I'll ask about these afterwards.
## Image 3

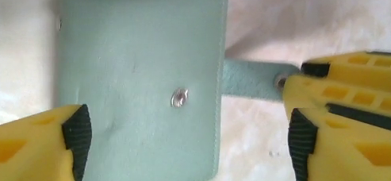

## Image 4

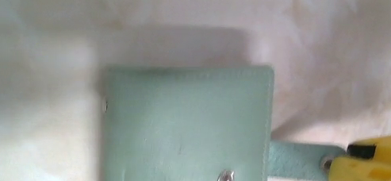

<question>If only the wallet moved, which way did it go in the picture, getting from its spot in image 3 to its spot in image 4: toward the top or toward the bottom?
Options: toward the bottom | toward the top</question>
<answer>toward the bottom</answer>
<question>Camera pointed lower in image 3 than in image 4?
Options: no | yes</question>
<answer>yes</answer>
